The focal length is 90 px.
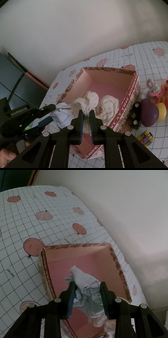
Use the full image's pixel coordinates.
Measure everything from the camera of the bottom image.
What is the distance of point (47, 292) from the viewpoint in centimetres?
17.8

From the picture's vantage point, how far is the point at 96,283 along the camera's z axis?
11.8 cm

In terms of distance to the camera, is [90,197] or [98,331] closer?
[98,331]

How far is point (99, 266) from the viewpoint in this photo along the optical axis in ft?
1.093

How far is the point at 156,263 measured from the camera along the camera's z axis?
433 mm

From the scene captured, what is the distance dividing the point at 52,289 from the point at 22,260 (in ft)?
0.435

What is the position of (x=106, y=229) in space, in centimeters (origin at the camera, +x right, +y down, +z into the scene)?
(15.4, -17.1, 56.3)

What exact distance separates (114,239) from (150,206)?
1.123 ft

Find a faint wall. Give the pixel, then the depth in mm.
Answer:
(144,220), 394 mm

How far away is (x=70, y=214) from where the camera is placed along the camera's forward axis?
38.9cm

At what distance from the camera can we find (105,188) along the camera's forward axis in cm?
43.7

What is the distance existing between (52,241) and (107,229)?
0.410 m

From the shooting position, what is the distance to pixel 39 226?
0.265 metres

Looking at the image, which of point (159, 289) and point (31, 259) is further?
point (159, 289)

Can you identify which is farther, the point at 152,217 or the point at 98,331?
the point at 152,217

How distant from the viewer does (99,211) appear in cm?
53.7

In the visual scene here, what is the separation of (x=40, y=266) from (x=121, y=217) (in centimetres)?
51.1

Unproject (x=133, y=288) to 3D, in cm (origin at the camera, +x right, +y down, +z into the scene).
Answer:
(30.2, 20.6, 43.9)
